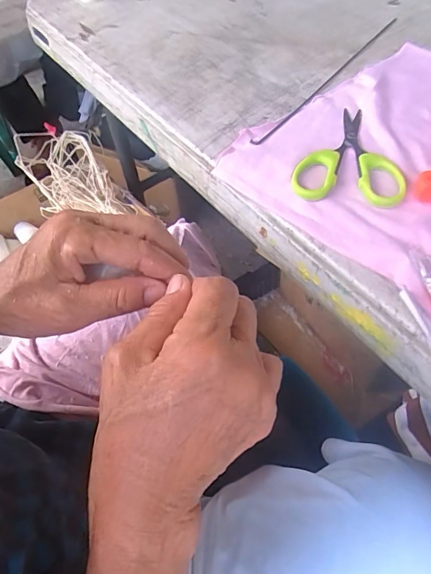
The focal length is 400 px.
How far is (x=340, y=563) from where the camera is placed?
27.2 centimetres

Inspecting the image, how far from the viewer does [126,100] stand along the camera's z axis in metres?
0.409

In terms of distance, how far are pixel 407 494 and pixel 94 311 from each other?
0.258 m

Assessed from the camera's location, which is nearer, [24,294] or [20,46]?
[24,294]

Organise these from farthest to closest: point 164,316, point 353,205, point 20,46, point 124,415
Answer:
point 20,46, point 353,205, point 164,316, point 124,415

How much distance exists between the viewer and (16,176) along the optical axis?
59.91 inches

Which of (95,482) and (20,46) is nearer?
(95,482)

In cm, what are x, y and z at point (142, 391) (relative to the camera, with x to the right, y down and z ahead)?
(-3.0, 4.3, 16.6)

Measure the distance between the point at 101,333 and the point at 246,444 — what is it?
23.4cm

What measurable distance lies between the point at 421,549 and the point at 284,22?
513 millimetres

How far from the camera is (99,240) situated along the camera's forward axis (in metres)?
0.213

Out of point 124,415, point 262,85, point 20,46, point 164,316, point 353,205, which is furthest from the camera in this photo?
point 20,46

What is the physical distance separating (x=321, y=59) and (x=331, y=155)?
0.524ft

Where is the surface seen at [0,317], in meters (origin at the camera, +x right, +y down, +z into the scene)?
(-0.116, 0.017, 0.215)

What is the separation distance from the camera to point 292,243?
0.936 feet

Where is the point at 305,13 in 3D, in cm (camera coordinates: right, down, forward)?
(10.6, -32.3, 47.1)

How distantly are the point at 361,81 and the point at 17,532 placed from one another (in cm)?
40.2

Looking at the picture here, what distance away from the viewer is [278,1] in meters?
0.501

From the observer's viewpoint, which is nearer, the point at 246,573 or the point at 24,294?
the point at 24,294

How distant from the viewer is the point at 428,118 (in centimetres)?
32.7

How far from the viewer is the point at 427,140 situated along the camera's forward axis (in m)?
0.317

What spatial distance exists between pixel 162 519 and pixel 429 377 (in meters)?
0.171

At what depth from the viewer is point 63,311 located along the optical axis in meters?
0.209
